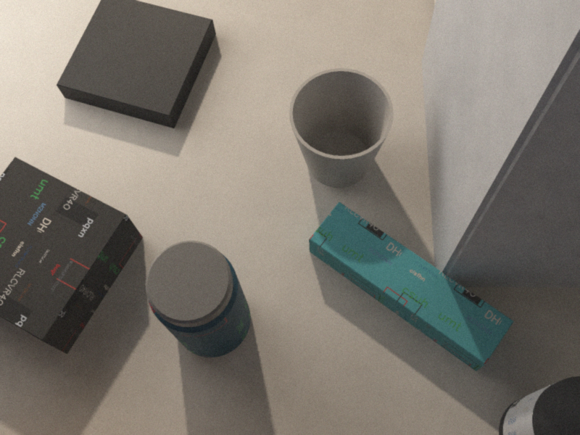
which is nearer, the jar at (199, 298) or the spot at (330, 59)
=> The jar at (199, 298)
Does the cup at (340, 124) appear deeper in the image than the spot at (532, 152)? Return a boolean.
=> True
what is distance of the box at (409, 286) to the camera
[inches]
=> Roughly 23.3 inches
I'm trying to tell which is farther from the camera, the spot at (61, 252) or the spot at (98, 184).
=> The spot at (98, 184)
